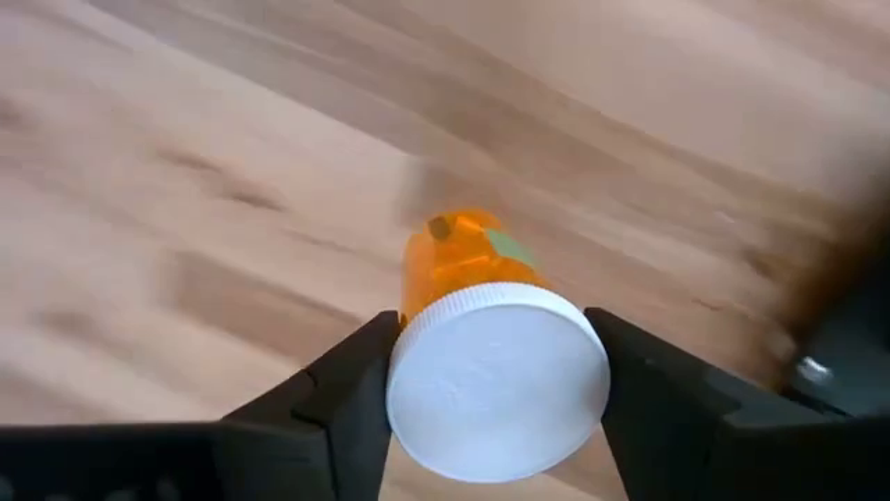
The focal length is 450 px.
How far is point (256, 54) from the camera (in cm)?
19.4
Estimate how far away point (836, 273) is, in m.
0.199
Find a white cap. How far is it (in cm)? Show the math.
Position in the image: (498, 387)
Endpoints: (388, 382), (608, 382)
Size in pixels = 608 - 388 = 220 px
Actual size ≈ 4.2 cm
Depth = focal length · actual size / size in pixels = 450 · 4.2 / 220 = 8.6 cm
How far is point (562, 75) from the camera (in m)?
0.184
